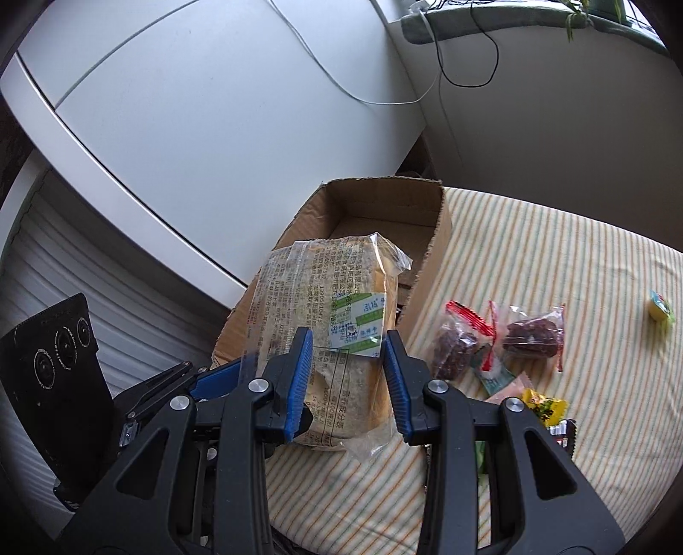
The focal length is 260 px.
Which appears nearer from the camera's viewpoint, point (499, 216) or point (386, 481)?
point (386, 481)

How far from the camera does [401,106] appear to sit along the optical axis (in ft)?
1.72

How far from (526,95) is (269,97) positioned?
0.52m

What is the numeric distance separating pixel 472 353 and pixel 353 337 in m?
0.12

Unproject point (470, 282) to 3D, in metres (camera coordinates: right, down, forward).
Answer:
(0.120, 0.012, 0.229)

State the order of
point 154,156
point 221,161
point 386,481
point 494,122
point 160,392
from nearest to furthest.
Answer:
1. point 160,392
2. point 386,481
3. point 154,156
4. point 221,161
5. point 494,122

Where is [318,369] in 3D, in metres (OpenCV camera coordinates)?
(-0.011, 0.046, 0.116)

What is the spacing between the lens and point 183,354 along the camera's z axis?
0.43 meters

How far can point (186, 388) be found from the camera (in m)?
0.13

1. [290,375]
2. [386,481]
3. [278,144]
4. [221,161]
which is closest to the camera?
[290,375]

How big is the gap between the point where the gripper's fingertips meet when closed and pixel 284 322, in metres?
0.03

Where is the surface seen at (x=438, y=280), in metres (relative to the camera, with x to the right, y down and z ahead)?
(0.094, 0.010, 0.247)

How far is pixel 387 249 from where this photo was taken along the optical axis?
12.1cm

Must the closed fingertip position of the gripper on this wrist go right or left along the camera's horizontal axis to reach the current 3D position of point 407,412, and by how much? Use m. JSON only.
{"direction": "right", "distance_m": 0.018}

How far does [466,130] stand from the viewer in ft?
1.80

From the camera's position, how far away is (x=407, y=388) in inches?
3.06

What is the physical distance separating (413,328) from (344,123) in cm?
37.6

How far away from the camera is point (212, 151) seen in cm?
27.6

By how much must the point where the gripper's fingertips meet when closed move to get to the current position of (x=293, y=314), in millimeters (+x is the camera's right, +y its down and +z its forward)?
(-26, -13, 4)

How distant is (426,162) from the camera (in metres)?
0.73

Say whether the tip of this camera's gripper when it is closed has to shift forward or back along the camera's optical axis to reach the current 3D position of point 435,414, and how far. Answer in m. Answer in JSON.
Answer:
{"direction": "back", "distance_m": 0.062}

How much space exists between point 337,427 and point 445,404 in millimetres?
65

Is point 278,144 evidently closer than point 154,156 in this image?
No

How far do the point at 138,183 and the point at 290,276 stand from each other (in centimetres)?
23.7

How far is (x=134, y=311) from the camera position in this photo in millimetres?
347

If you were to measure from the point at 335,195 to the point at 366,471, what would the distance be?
1.024 feet

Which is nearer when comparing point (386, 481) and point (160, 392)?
point (160, 392)
